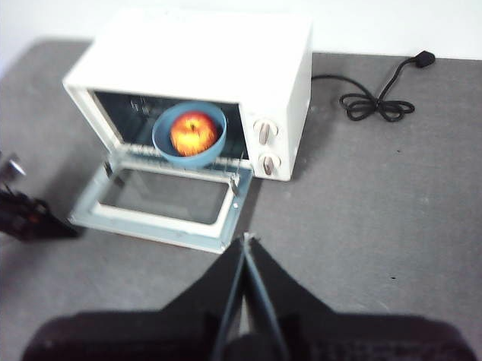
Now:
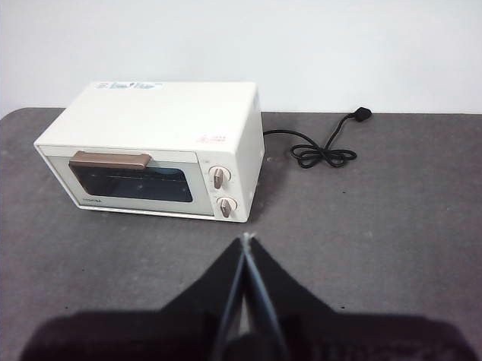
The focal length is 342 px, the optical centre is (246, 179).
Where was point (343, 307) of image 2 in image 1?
[393, 277]
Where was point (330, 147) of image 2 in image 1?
[385, 97]
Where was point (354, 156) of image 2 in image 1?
[412, 110]
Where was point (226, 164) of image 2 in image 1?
[273, 118]
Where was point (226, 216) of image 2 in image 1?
[269, 173]
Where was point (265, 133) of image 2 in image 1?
[313, 78]
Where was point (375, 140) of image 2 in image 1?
[437, 90]
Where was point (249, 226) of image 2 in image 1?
[291, 185]
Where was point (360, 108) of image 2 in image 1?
[423, 52]
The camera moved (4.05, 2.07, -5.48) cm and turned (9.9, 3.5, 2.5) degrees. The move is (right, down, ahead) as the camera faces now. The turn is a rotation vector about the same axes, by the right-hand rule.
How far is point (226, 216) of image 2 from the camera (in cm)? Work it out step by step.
In image 1: (269, 173)
Lens distortion: small
With the camera's turn undone = (269, 173) rotated by (-9.9, -3.5, -2.5) degrees = (249, 232)
Parallax in x = 249 − 226 = 23 px
Pixels from centre = 249 − 246 = 3 px
Depth = (focal length × move right − pixels from centre × move ahead) / parallax = (342 × 4.05 − 3 × (-5.48)) / 23 = (1385.1 − (-16.44)) / 23 = 1401.54 / 23 = 60.9 cm
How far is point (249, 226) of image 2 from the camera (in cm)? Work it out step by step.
In image 1: (291, 185)
Lens distortion: small
With the camera's turn undone = (291, 185) rotated by (-9.9, -3.5, -2.5) degrees = (272, 243)
Parallax in x = 272 − 249 = 23 px
Pixels from centre = 272 − 246 = 26 px
Depth = (focal length × move right − pixels from centre × move ahead) / parallax = (342 × 4.05 − 26 × (-5.48)) / 23 = (1385.1 − (-142.48)) / 23 = 1527.58 / 23 = 66.4 cm
